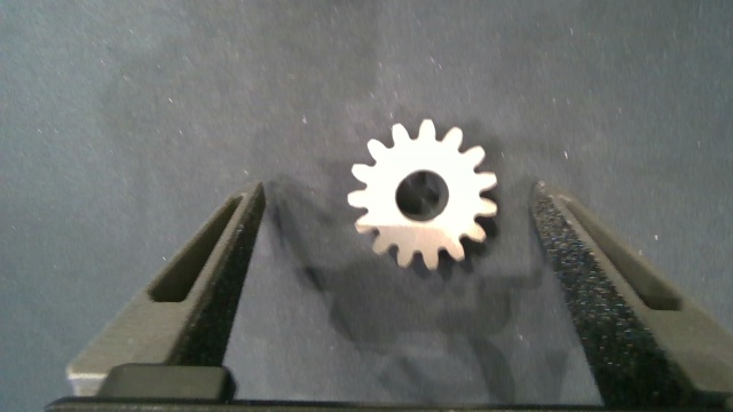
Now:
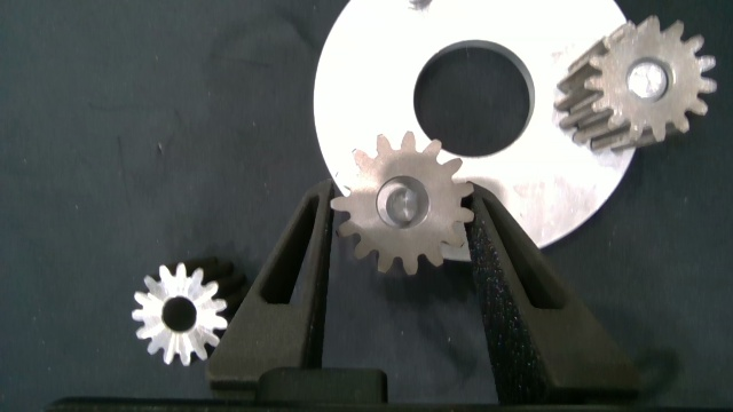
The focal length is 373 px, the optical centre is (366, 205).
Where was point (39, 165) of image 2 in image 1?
out of view
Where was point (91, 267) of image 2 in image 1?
out of view
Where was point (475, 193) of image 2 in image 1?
on the gripper
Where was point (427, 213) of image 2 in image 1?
moved
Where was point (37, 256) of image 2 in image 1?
out of view
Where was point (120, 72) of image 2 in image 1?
out of view
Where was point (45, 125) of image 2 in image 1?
out of view
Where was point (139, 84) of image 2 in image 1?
out of view
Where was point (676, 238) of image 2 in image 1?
out of view
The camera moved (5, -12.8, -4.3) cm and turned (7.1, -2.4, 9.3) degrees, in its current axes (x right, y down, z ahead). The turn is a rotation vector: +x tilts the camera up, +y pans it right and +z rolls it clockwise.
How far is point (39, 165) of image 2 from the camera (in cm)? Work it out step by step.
Match in image 1: out of view, so can't triangulate
Estimated depth ≈ 18.4 cm
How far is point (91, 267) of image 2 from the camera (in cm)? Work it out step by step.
Match in image 1: out of view, so can't triangulate
Estimated depth ≈ 18.1 cm
